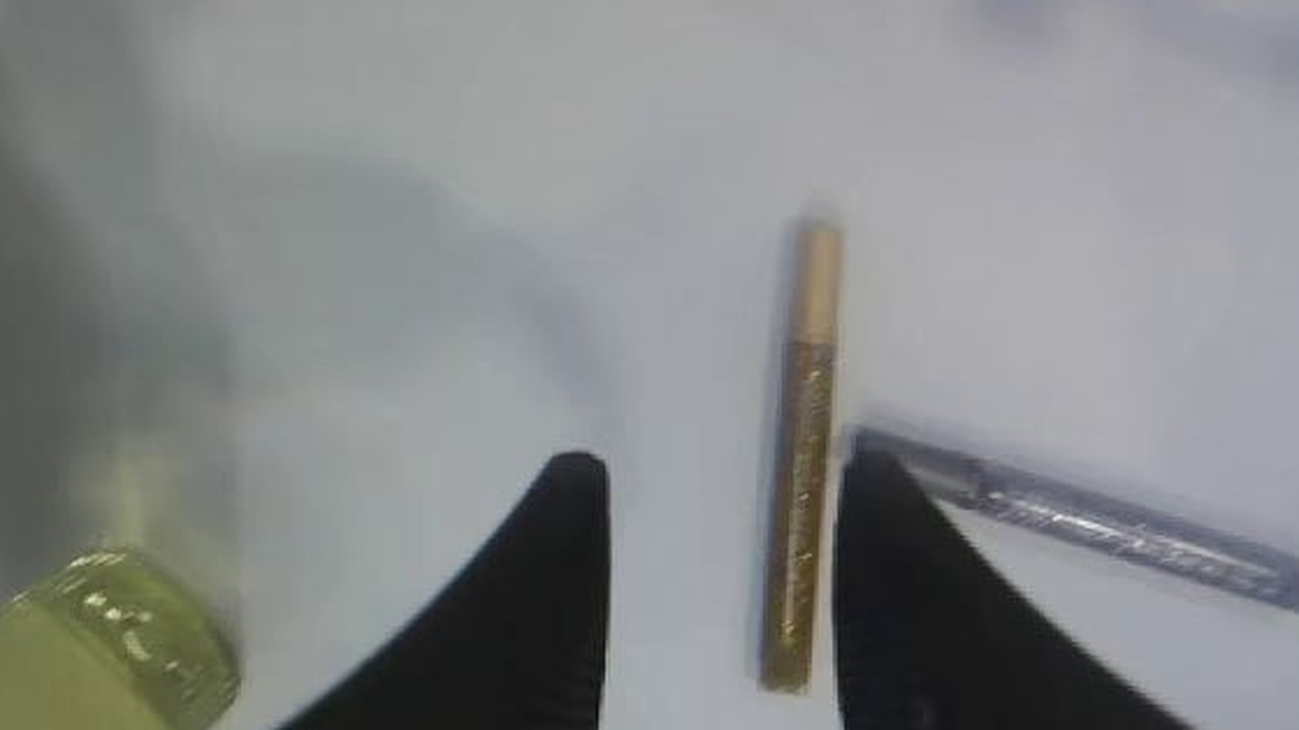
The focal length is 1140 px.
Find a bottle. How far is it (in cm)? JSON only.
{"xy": [93, 680], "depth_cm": 27.0}
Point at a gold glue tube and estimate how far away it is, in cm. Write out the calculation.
Location: (806, 402)
Opposite edges: (784, 692), (820, 223)
Apparent size = √((820 - 784)² + (692 - 223)²) = 470 px
Actual size ≈ 12.8 cm
Distance = focal length · actual size / apparent size = 1140 · 12.8 / 470 = 31.0 cm
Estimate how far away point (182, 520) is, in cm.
32.0
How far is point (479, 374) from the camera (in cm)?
31.5
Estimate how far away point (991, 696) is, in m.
0.075
